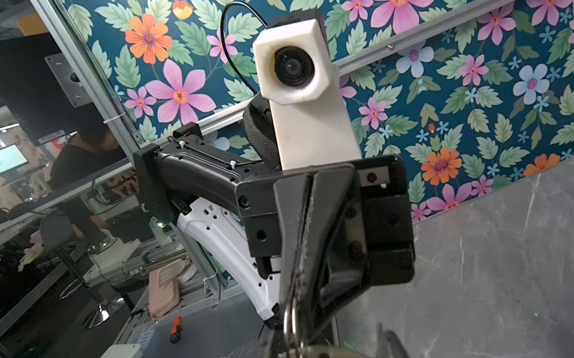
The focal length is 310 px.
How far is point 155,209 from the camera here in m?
0.464

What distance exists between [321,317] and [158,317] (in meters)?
0.870

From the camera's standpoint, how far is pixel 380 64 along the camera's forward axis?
670 millimetres

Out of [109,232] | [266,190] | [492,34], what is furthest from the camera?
[109,232]

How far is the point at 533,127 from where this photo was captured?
703 millimetres

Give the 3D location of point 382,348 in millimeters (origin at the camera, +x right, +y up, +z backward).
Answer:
(26, -41, -80)

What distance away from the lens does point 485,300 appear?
481 mm

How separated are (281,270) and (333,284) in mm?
34

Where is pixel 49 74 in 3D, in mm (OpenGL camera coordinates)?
(-522, 222, -766)

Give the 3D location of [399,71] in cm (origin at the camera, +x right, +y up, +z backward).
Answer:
(25.9, 23.0, -67.3)

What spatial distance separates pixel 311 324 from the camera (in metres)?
0.111

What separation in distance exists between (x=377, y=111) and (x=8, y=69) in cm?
78.6

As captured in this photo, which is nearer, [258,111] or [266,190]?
[266,190]

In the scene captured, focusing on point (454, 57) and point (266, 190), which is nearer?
point (266, 190)

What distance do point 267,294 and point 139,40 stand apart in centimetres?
54.3

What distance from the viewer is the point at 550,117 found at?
0.692 m

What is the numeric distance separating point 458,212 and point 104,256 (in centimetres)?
124.1

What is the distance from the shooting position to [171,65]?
687 mm

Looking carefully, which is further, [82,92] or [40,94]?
[82,92]

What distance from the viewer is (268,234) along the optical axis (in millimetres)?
195

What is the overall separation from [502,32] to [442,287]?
0.540m

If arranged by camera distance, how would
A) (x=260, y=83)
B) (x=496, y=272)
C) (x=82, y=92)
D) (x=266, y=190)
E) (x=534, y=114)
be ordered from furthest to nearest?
(x=82, y=92) → (x=534, y=114) → (x=496, y=272) → (x=266, y=190) → (x=260, y=83)

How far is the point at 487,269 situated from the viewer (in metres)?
0.525
